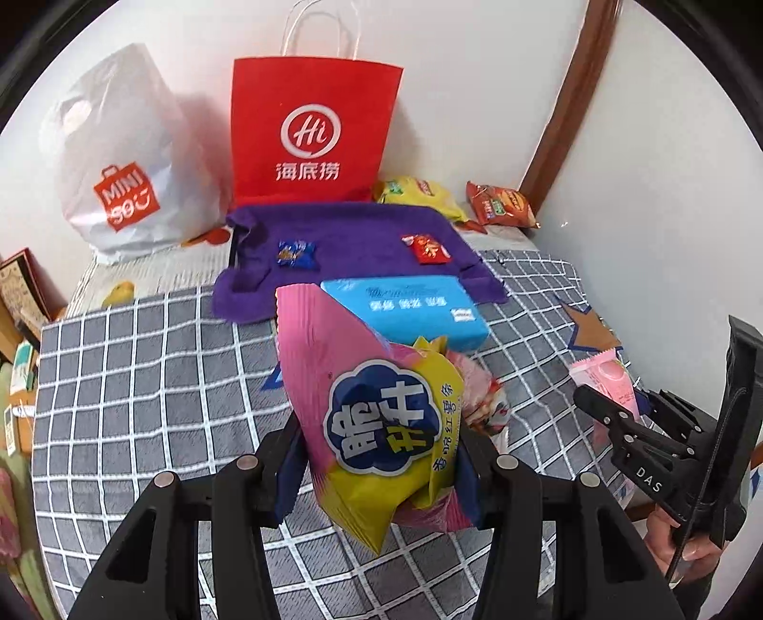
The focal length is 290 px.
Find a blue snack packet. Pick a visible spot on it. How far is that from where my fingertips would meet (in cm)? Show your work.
Where the fingertips would meet: pixel (374, 407), depth: about 13.1 cm
Blue snack packet: pixel (298, 254), depth: about 35.9 cm
Ahead = object depth - fingertip depth = 35.9 - 13.1 = 22.8 cm
Right of the fingertips: about -9.8 cm
Down from the fingertips: about -13.2 cm
Distance = sqrt(ahead^2 + right^2 + down^2) = sqrt(22.8^2 + (-9.8)^2 + (-13.2)^2) = 28.1 cm
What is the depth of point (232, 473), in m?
0.067
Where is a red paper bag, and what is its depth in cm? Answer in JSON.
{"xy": [308, 121], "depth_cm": 32.1}
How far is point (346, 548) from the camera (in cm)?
17.7
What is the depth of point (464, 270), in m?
0.405
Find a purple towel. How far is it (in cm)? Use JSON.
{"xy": [356, 237], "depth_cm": 43.0}
